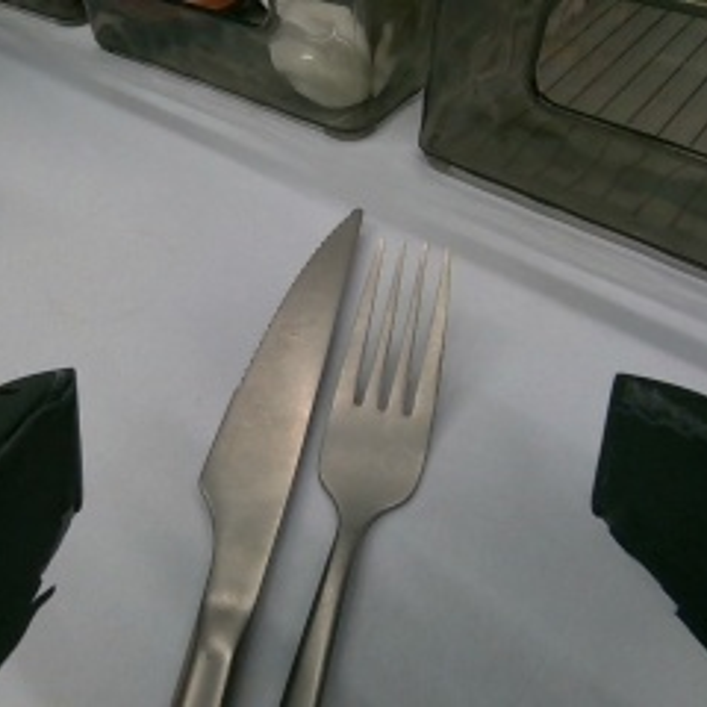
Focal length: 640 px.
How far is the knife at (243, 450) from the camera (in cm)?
15.1
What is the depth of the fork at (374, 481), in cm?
13.9
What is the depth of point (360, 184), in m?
0.21
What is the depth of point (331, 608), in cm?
12.4
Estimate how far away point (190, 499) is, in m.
0.14
